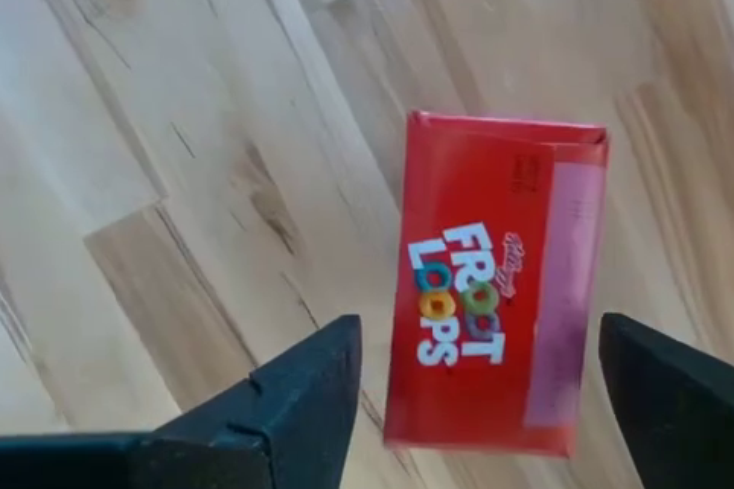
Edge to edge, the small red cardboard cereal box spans 4.2 centimeters.
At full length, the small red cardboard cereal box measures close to 7.1 centimeters.
